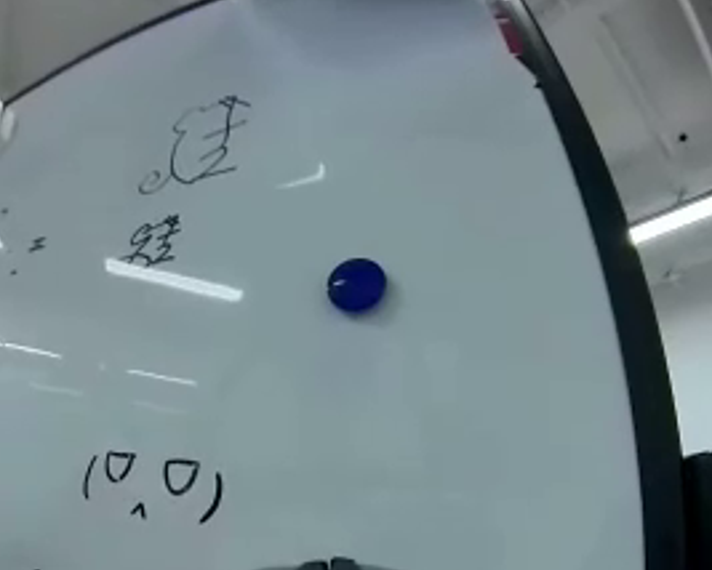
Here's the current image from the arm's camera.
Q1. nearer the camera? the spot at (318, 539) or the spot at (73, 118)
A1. the spot at (318, 539)

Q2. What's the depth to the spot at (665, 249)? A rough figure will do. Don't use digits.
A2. three hundred twelve centimetres

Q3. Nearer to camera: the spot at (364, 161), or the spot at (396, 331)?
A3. the spot at (396, 331)

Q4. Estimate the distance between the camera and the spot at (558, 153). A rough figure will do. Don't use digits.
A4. twenty-three centimetres

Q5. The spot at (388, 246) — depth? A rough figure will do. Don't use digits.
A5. twenty-one centimetres

